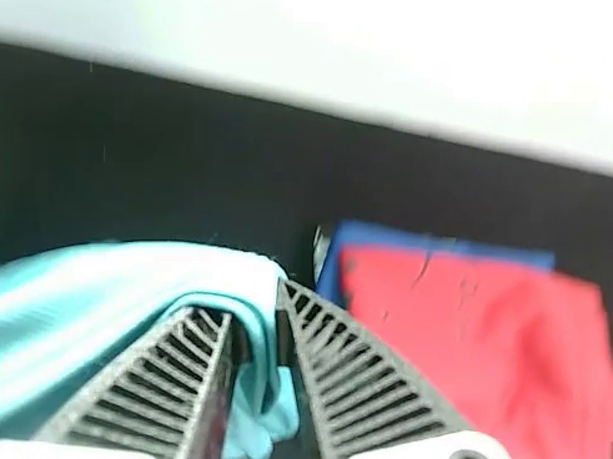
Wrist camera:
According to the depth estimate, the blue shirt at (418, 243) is 0.407 m from the camera.
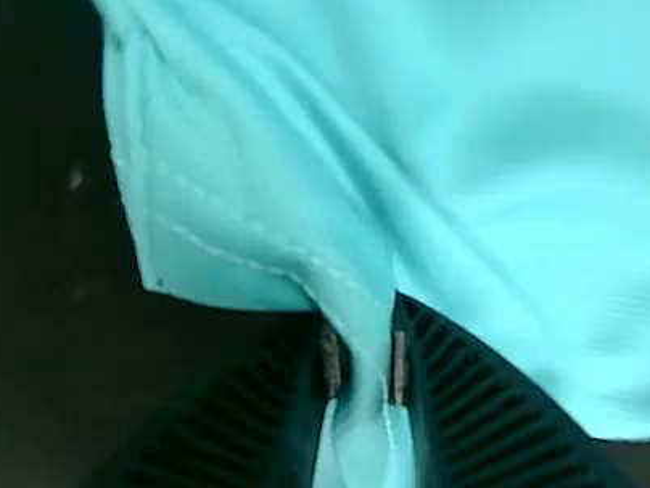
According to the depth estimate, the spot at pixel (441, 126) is 0.136 m from the camera.
